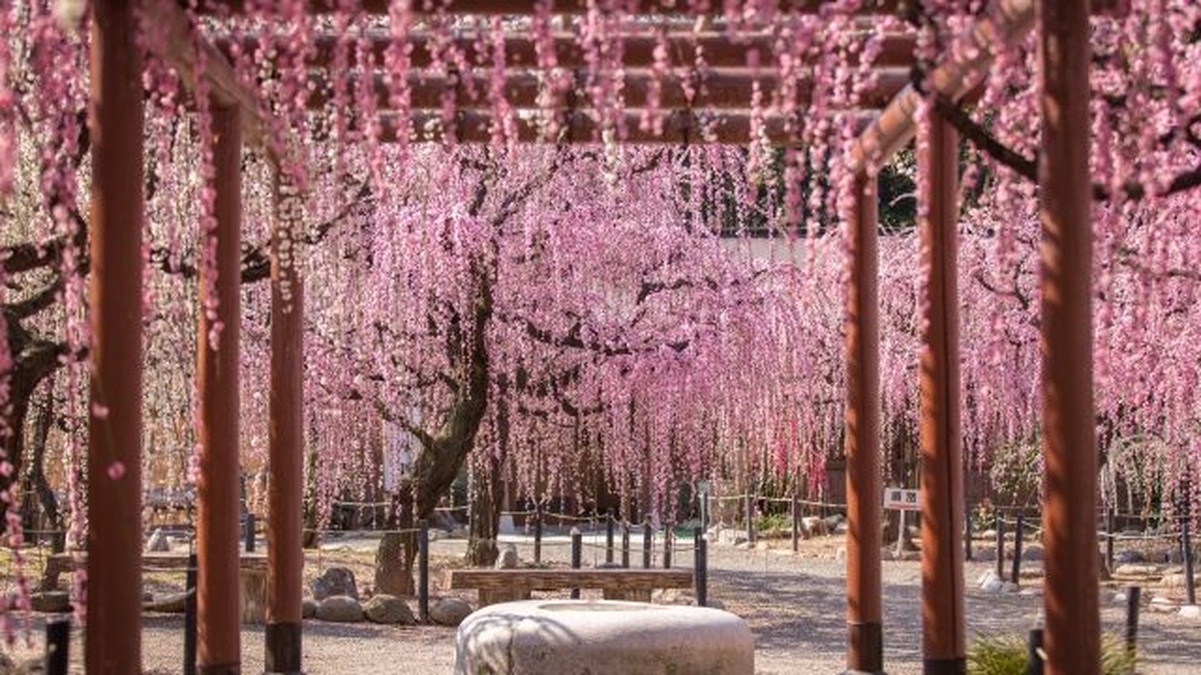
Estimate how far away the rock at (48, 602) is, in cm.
1541.4
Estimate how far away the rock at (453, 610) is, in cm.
1592.2
